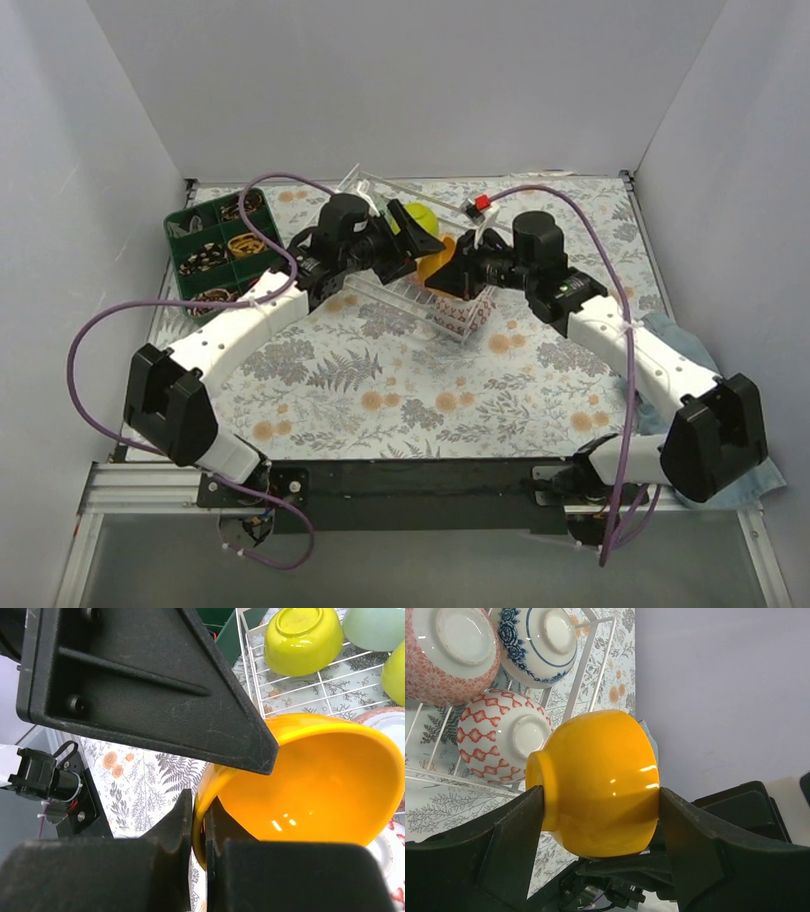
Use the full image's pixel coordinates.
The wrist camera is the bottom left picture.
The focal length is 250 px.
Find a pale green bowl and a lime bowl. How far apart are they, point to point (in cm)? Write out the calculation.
Pale green bowl: at (376, 627), depth: about 30.2 cm
Lime bowl: at (301, 636), depth: about 32.1 cm
Difference in the image plane: about 8.6 cm
Depth difference = 32.1 - 30.2 = 1.9 cm
Straight-line distance = sqrt(difference in the image plane^2 + depth difference^2) = sqrt(8.6^2 + 1.9^2) = 8.8 cm
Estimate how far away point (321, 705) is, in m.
0.375
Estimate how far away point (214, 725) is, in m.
0.090
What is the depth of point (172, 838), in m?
0.076
